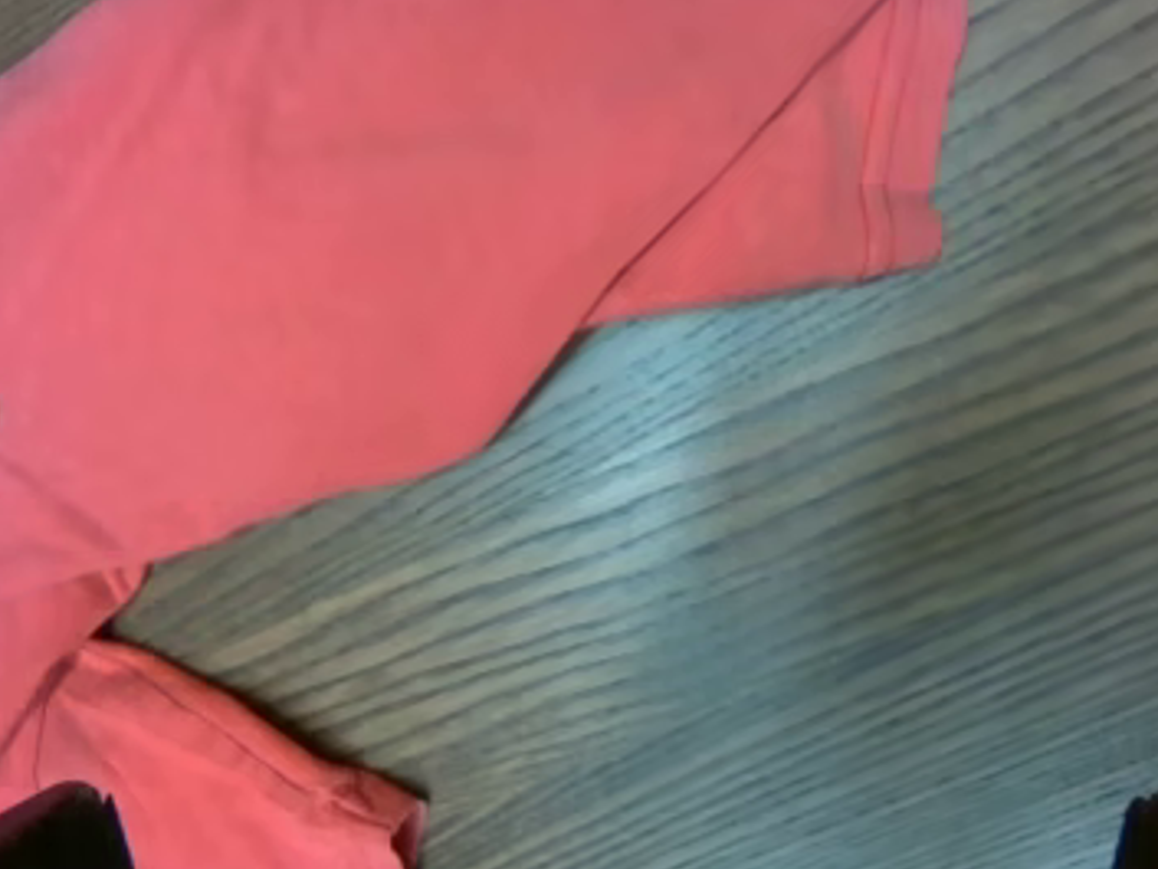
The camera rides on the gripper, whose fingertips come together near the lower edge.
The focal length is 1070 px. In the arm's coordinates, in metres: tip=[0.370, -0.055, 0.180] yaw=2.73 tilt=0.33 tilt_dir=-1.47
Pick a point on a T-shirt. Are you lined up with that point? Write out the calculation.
T-shirt: pixel (470, 113)
Going straight down, the gripper lands at: (741, 489)
Gap right in the image ≈ -0.072 m
Gap up in the image ≈ 0.098 m
Image right, in the arm's axes = (cos(yaw), sin(yaw)) = (cos(2.73), sin(2.73)) = (-0.916, 0.400)
Image up, in the arm's axes = (-sin(yaw), cos(yaw)) = (-0.400, -0.916)
Move = gap right × image right + gap up × image up = -0.072 × (-0.916, 0.400) + 0.098 × (-0.400, -0.916) = (0.027, -0.119) m
Goal = tip + move = (0.370, -0.055) + (0.027, -0.119) = (0.397, -0.174) m
Distance to move = √(0.027² + (-0.119)²) = 0.122 m
Lined up (within 0.02 m)? 0.122 ≥ 0.02, so no
